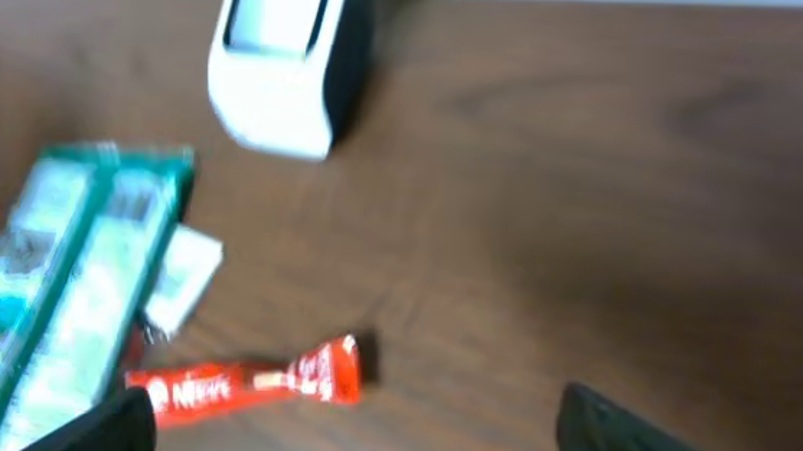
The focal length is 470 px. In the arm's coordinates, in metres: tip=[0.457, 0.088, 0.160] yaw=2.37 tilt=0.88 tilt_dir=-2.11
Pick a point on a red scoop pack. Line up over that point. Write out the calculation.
Red scoop pack: at (199, 392)
Spot straight below the gripper: (435, 449)
Gap right in the picture ≈ -0.134 m
Gap up in the picture ≈ 0.030 m
Picture right, in the arm's axes = (cos(yaw), sin(yaw)) = (cos(2.37), sin(2.37)) = (-0.717, 0.697)
Picture up, in the arm's axes = (-sin(yaw), cos(yaw)) = (-0.697, -0.717)
Move = gap right × picture right + gap up × picture up = -0.134 × (-0.717, 0.697) + 0.030 × (-0.697, -0.717) = (0.075, -0.115) m
Target = tip + move = (0.457, 0.088) + (0.075, -0.115) = (0.532, -0.027) m
Distance to move = √(0.075² + (-0.115)²) = 0.137 m
Lined up before moving (within 0.02 m)? 0.137 ≥ 0.02, so no
